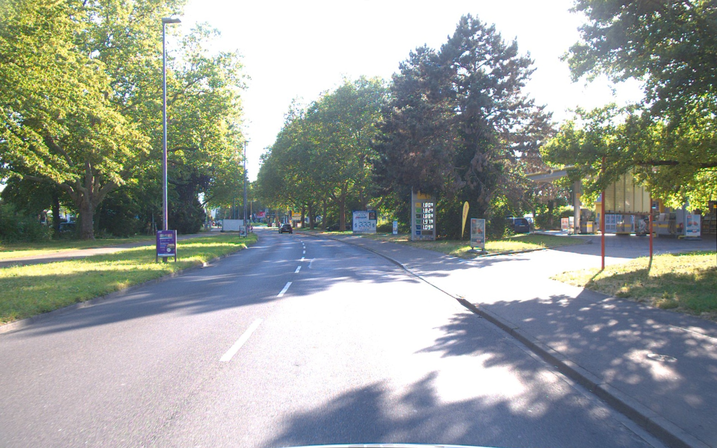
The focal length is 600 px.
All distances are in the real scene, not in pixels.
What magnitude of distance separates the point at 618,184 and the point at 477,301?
30.2 ft

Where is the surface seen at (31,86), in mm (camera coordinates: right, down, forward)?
(-11744, -4524, 21284)

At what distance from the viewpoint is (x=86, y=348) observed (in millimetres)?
7461

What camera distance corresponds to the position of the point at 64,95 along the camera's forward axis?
23.3 meters

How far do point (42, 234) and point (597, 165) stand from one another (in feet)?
116

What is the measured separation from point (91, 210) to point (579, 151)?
36344mm

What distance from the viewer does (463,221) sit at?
34.7 m

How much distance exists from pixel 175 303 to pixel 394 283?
19.8 ft

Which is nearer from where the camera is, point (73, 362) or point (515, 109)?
point (73, 362)

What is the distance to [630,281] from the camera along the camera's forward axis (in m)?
13.2

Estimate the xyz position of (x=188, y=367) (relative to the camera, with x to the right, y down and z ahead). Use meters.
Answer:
(-1.86, 1.49, 6.39)

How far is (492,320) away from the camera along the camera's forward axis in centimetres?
1005

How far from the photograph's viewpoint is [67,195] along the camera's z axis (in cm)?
4184

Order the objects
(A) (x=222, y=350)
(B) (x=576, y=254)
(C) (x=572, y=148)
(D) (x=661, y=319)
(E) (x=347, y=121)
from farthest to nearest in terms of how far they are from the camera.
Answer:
(E) (x=347, y=121) > (B) (x=576, y=254) > (C) (x=572, y=148) > (D) (x=661, y=319) > (A) (x=222, y=350)

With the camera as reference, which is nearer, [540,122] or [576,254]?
[576,254]

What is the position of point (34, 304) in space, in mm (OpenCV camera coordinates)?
(-5769, 1409, 10562)

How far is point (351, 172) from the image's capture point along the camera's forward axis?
72104mm

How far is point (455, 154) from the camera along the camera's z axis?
122 ft

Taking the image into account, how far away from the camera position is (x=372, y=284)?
50.4 ft

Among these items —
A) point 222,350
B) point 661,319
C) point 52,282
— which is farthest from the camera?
point 52,282

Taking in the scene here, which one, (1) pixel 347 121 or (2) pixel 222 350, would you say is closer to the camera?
(2) pixel 222 350

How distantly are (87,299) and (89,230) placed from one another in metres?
33.5

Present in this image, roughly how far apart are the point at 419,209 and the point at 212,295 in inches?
1262
